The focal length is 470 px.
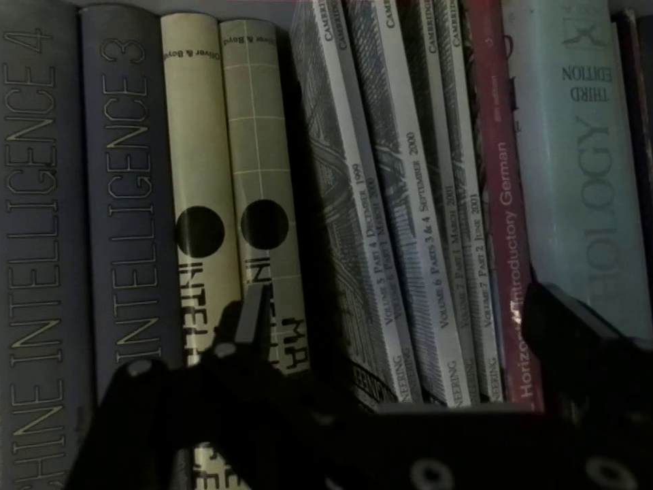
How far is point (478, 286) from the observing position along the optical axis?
18.7cm

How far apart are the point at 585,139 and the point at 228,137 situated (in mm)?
152

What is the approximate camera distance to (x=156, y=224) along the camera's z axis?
205 mm

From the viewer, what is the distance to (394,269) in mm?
189

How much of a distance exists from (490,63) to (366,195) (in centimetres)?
7.5

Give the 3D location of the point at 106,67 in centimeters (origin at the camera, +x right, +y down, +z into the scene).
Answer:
(-9.6, -7.8, 20.0)

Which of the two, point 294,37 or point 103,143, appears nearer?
point 103,143

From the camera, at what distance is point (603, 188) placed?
19.0cm

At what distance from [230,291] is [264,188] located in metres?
0.05

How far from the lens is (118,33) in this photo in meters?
0.20

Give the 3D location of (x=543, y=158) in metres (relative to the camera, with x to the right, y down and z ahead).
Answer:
(0.086, -0.034, 0.189)

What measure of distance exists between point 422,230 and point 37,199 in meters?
0.16

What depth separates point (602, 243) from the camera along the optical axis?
0.623ft

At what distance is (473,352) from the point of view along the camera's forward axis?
0.626 ft

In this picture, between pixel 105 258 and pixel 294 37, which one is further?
pixel 294 37

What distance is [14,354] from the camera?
18.4 cm

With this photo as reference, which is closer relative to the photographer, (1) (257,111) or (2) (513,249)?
(2) (513,249)
